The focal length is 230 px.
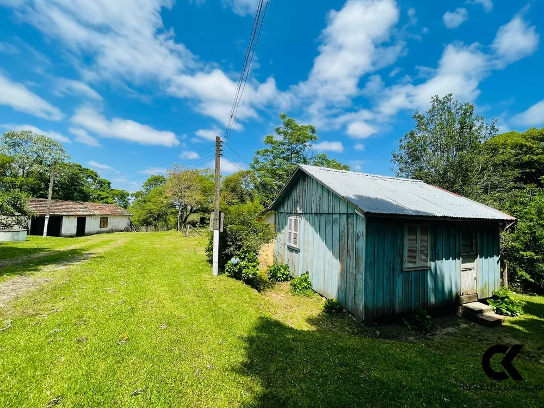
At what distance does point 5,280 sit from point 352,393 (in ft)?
31.8

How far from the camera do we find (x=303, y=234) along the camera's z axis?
371 inches

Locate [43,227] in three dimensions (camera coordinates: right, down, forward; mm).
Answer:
(-20918, 2169, 21156)

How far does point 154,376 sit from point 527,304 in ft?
41.5

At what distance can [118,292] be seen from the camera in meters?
6.42

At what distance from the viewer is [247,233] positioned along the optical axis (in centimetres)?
848

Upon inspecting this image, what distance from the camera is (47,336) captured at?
402 centimetres

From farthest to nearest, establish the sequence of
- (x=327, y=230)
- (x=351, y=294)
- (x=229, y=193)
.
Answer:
(x=229, y=193) → (x=327, y=230) → (x=351, y=294)

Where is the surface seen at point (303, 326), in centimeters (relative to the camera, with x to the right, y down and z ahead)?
(84, 321, 607)

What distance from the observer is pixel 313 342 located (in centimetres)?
487

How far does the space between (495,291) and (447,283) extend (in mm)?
2764

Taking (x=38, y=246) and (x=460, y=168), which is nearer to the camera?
(x=38, y=246)

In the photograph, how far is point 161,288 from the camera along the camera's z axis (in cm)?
709

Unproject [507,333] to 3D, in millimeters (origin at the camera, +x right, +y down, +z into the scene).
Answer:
(6558, 3617, 6434)

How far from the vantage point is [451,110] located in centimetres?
2219

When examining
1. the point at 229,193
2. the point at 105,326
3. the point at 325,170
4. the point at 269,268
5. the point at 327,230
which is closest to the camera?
the point at 105,326

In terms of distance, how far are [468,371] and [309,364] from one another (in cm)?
278

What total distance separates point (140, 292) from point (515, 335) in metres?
10.4

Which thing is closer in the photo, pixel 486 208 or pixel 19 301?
pixel 19 301

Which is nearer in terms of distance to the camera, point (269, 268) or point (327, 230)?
point (327, 230)

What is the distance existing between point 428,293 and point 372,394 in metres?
4.98

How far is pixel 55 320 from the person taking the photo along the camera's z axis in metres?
4.57

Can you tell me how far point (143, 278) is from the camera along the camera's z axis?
26.2 feet
